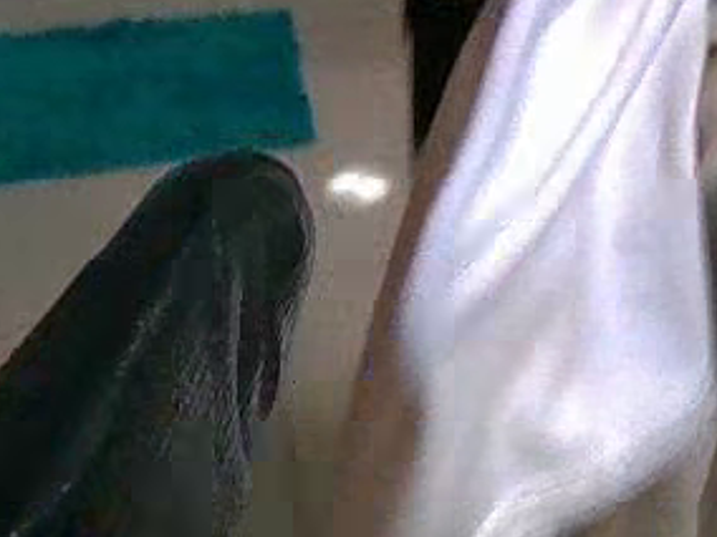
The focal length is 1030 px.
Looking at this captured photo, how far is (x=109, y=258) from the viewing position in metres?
0.083

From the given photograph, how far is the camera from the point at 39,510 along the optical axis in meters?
0.065

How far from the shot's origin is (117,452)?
70 mm

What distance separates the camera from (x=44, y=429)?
6.8cm

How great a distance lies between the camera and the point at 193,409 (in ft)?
0.262

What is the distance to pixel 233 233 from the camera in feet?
0.286

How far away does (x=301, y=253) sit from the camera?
0.106 m

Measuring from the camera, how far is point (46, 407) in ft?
0.228

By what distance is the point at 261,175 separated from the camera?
97 millimetres
